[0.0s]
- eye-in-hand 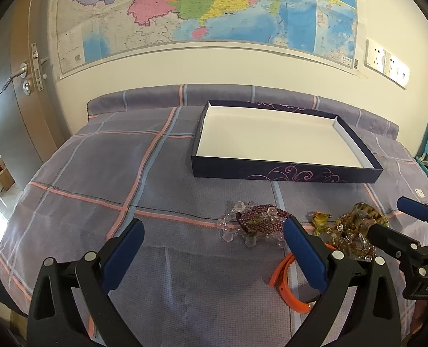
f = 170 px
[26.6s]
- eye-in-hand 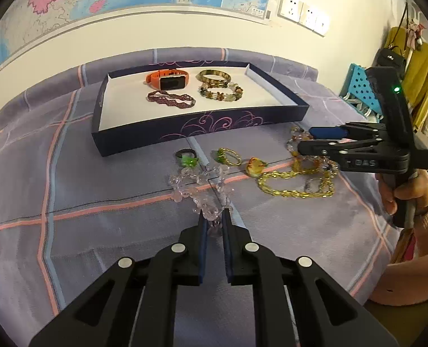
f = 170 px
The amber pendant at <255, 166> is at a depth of 16 centimeters.
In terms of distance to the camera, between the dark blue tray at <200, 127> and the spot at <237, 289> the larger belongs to the dark blue tray at <200, 127>.
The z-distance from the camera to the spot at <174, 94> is 24 centimeters.
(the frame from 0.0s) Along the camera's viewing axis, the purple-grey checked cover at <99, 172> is 21 centimeters out.
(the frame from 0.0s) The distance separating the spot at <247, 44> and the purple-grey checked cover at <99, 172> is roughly 39 centimeters.
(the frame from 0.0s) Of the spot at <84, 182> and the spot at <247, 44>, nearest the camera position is the spot at <84, 182>.
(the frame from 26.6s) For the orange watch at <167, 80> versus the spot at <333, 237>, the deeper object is the orange watch at <167, 80>.
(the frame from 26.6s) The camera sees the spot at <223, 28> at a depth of 31 centimeters.
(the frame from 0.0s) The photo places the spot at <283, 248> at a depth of 14 centimeters.
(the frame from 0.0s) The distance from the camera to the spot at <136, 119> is 32 centimeters.
